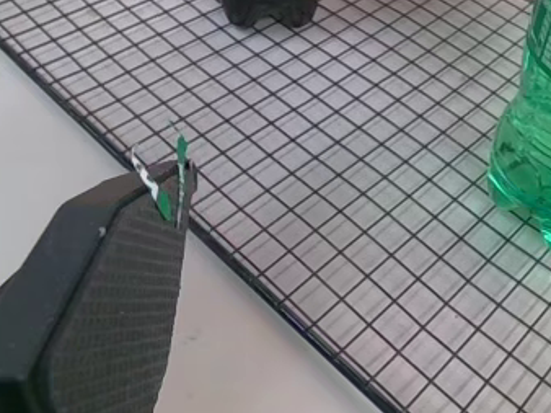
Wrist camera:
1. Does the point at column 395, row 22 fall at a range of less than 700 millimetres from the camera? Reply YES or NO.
YES
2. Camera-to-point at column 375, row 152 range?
Measured from the camera, the point at column 375, row 152 is 257 millimetres away.
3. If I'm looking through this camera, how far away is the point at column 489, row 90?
The estimated depth of the point at column 489, row 90 from the camera is 281 millimetres.
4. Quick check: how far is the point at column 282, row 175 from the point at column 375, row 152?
The actual distance between the point at column 282, row 175 and the point at column 375, row 152 is close to 39 millimetres.
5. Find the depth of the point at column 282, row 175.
The camera is separated from the point at column 282, row 175 by 249 millimetres.
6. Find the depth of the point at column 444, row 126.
The camera is separated from the point at column 444, row 126 by 267 millimetres.
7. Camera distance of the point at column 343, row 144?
In this image, the depth of the point at column 343, row 144 is roughly 260 millimetres.
